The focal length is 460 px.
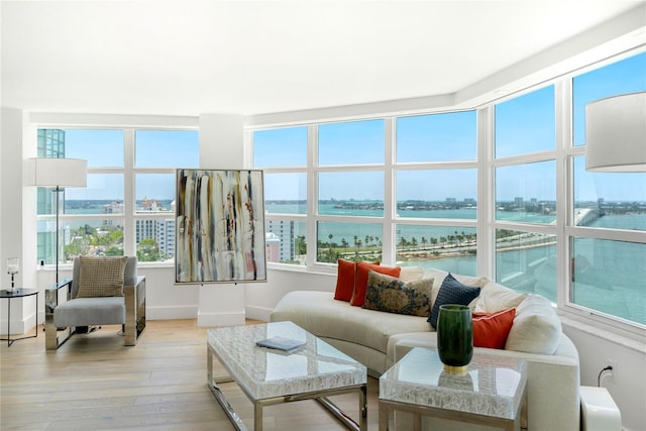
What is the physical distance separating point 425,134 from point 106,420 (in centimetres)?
388

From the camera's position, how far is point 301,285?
551cm

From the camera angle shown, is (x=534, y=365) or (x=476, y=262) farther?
(x=476, y=262)

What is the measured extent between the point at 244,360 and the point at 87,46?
7.94ft

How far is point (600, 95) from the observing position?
3.26m

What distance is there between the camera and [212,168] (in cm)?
542

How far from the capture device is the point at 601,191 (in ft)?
10.4

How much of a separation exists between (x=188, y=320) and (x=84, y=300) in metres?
1.39

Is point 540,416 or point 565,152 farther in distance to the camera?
point 565,152

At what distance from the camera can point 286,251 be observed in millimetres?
5758

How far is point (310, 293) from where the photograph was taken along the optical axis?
4699mm

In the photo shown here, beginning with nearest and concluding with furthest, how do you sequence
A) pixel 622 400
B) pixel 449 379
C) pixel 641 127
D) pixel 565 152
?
pixel 641 127 → pixel 449 379 → pixel 622 400 → pixel 565 152

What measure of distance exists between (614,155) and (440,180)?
2.94 metres

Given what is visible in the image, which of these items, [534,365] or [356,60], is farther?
[356,60]

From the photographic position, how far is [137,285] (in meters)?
4.80

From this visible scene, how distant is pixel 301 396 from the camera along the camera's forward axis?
2.54 metres

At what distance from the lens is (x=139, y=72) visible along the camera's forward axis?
3822 mm

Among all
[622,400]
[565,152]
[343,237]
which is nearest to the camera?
[622,400]

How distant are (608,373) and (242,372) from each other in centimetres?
228

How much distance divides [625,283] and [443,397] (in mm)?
1748

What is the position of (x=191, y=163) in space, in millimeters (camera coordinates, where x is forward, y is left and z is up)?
(5977, 1723, 686)

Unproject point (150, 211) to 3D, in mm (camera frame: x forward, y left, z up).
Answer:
(5938, 2236, 52)

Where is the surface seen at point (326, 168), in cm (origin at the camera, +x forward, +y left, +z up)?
(549, -4, 57)
